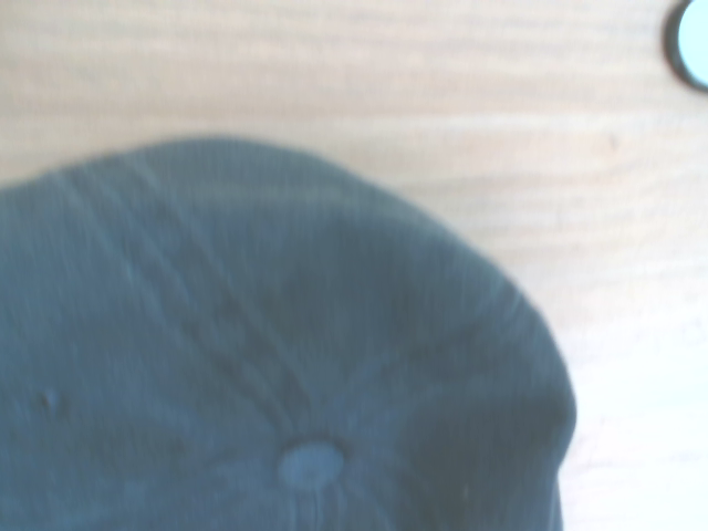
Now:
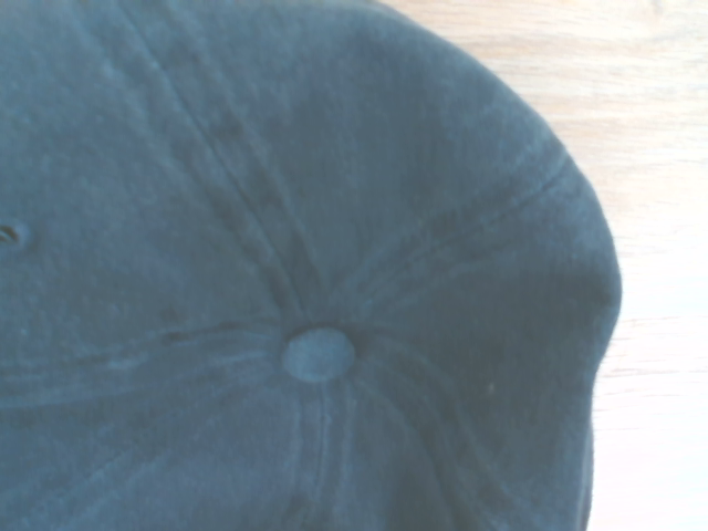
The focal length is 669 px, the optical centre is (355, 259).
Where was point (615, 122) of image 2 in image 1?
[578, 246]
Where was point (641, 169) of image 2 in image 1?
[604, 287]
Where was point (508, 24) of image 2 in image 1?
[478, 167]
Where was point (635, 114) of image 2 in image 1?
[596, 238]
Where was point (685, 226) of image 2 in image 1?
[647, 335]
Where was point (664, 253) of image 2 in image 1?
[629, 361]
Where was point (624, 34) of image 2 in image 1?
[583, 169]
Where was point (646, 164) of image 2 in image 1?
[608, 282]
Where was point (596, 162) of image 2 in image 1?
[563, 282]
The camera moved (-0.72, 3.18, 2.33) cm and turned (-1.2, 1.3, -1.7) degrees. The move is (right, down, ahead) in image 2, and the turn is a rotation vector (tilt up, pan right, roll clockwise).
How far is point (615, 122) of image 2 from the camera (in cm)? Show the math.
Same point in image 1: (578, 246)
Lens distortion: small
With the camera's turn undone = (578, 246) rotated by (1.2, -1.3, 1.7) degrees = (562, 238)
Shift in y = 238 - 122 = 116 px
Pixels from centre = 238 - 259 = -21 px
Depth = (focal length · move down - pixels from centre · move ahead) / shift = (669 · 3.18 - (-21) · 2.33) / 116 = (2127.42 - (-48.93)) / 116 = 2176.35 / 116 = 18.8 cm
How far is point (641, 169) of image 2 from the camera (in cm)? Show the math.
Same point in image 1: (604, 287)
Lens distortion: small
With the camera's turn undone = (604, 287) rotated by (1.2, -1.3, 1.7) degrees = (586, 280)
Shift in y = 280 - 169 = 111 px
Pixels from centre = 280 - 259 = 21 px
Depth = (focal length · move down - pixels from centre · move ahead) / shift = (669 · 3.18 - 21 · 2.33) / 111 = (2127.42 - 48.93) / 111 = 2078.49 / 111 = 18.7 cm
